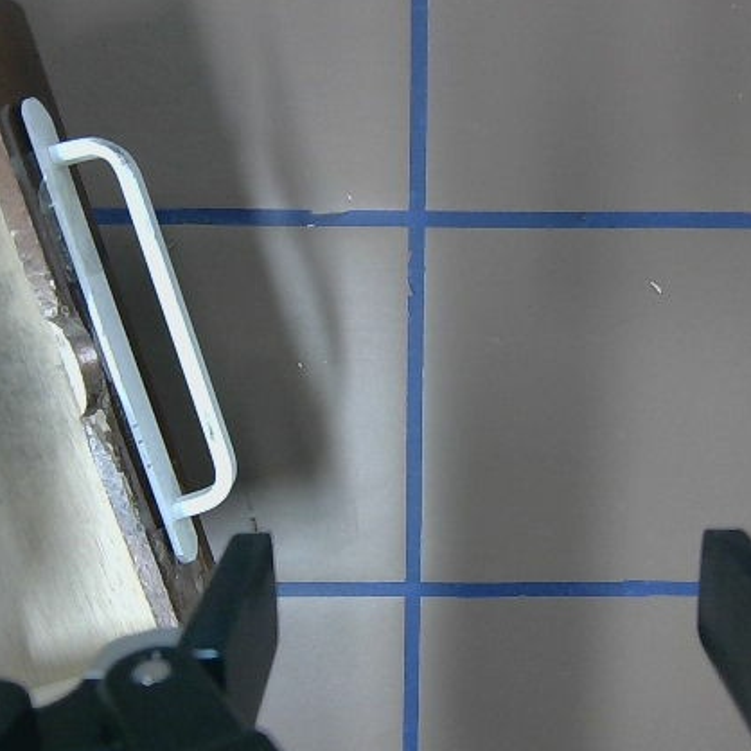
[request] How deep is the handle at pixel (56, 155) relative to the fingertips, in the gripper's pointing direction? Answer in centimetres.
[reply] about 20.7 centimetres
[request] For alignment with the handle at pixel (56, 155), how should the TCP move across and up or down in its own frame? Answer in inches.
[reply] left by 6.7 inches, up by 3.2 inches
